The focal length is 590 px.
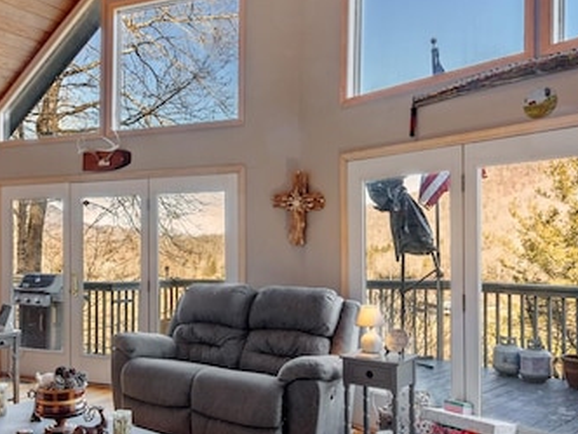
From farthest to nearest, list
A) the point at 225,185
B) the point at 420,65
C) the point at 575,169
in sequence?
the point at 225,185 → the point at 420,65 → the point at 575,169

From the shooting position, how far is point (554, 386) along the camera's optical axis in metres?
3.61

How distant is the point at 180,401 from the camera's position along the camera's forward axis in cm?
374

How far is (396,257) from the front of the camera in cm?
430

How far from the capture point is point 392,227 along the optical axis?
4.31 metres

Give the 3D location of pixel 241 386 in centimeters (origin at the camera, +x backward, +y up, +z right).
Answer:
(-355, -103, -30)

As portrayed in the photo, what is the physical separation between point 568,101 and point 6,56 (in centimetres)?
472

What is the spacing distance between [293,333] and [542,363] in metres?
1.47

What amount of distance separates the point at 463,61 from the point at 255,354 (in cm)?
237

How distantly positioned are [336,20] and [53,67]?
2.96 meters

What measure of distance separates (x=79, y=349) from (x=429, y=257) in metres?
3.34

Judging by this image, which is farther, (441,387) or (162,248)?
(162,248)

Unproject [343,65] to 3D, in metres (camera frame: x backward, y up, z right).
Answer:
(-4.59, 1.13, 0.38)

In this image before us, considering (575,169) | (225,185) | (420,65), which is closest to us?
(575,169)

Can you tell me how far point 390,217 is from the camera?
4328mm

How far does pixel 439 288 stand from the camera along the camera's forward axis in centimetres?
405

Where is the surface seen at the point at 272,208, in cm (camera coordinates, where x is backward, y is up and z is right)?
(-482, 7, -16)

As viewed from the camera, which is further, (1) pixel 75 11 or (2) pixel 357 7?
(1) pixel 75 11

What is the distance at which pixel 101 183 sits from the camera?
543cm

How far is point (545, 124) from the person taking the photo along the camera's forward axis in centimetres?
354

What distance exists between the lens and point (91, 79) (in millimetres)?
5655

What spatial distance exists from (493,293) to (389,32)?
1980 mm

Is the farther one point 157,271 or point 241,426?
point 157,271
